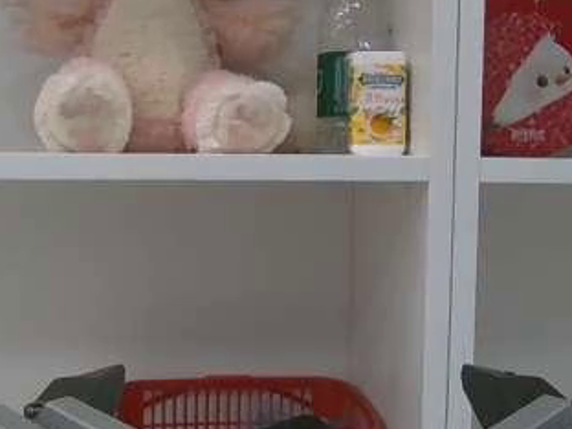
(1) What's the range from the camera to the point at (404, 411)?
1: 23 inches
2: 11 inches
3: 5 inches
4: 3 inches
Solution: 1
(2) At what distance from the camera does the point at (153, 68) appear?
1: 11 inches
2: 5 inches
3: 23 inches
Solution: 3
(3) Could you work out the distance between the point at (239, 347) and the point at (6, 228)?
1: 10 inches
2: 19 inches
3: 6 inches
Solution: 1
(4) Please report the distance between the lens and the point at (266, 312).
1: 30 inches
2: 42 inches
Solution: 1
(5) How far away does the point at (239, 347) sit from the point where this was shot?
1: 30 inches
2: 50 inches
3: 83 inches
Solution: 1
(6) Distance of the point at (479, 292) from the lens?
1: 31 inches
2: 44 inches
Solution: 1
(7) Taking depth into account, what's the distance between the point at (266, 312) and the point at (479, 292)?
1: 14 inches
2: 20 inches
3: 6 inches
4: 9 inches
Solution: 4
